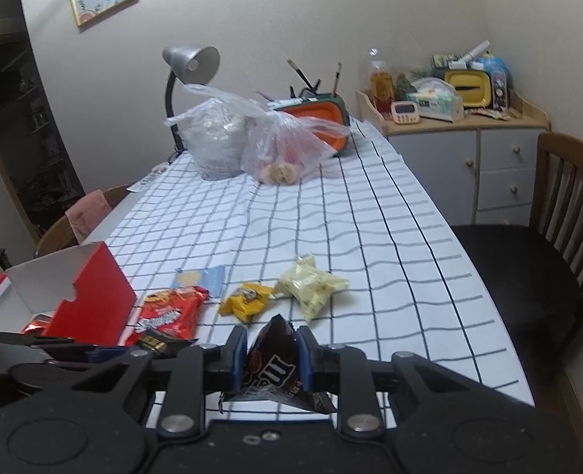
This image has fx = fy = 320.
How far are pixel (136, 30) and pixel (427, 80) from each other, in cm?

104.2 centimetres

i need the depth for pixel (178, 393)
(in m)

0.063 metres

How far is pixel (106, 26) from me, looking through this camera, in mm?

879 millimetres

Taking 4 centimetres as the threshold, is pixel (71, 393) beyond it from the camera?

Yes

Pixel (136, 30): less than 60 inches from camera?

Yes

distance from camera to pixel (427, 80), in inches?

32.5 inches

